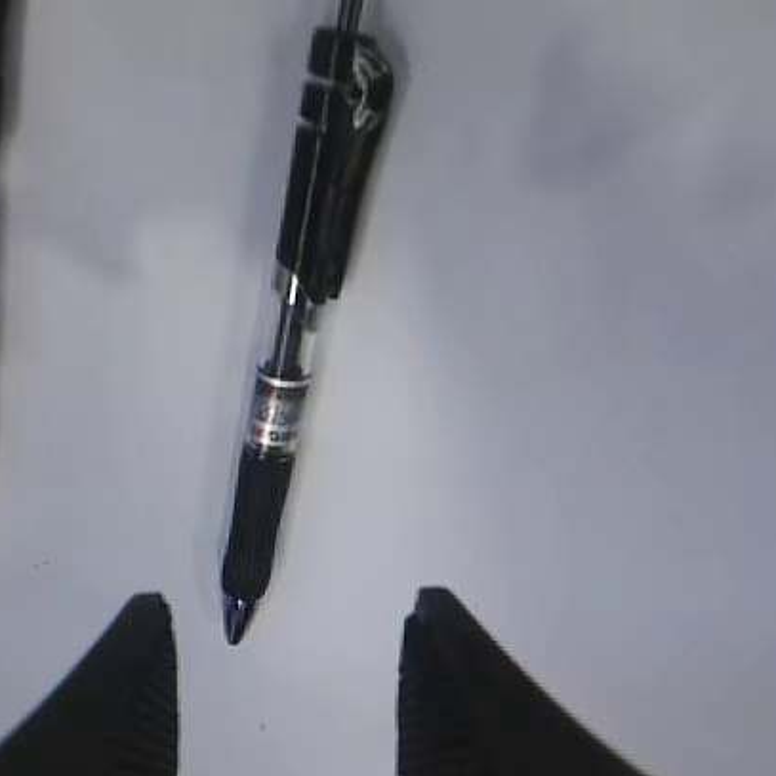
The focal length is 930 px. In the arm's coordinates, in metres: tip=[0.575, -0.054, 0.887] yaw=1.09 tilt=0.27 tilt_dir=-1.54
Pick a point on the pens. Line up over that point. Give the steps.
Pens: pixel (286, 365)
Spot straight below the gripper: (372, 331)
Gap right in the picture ≈ -0.016 m
Gap up in the picture ≈ -0.005 m
Picture right, in the arm's axes = (cos(yaw), sin(yaw)) = (cos(1.09), sin(1.09)) = (0.462, 0.887)
Picture up, in the arm's axes = (-sin(yaw), cos(yaw)) = (-0.887, 0.462)
Move = gap right × picture right + gap up × picture up = -0.016 × (0.462, 0.887) + (-0.005) × (-0.887, 0.462) = (-0.003, -0.017) m
New position = tip + move = (0.575, -0.054) + (-0.003, -0.017) = (0.572, -0.071) m
Distance to move = √((-0.003)² + (-0.017)²) = 0.017 m
Already lined up (within 0.02 m)? 0.017 < 0.02, so yes
